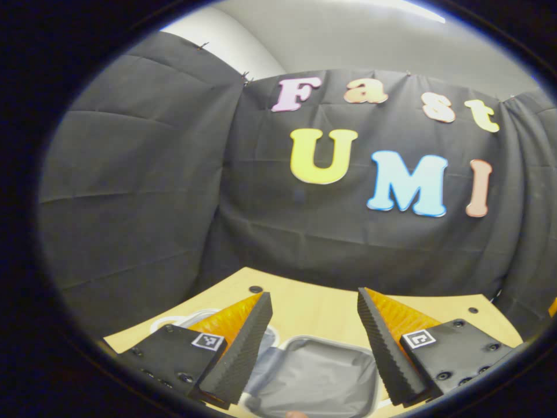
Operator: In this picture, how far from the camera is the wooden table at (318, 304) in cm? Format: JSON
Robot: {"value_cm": 56.9}
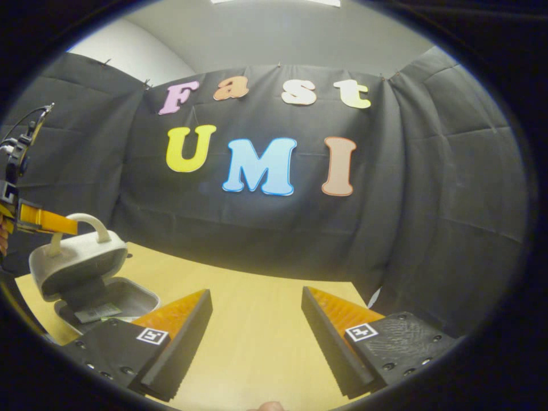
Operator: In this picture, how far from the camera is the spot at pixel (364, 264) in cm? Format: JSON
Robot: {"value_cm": 75.2}
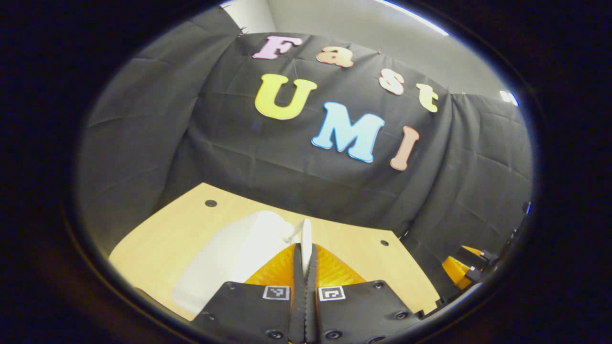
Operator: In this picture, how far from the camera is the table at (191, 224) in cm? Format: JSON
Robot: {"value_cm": 42.5}
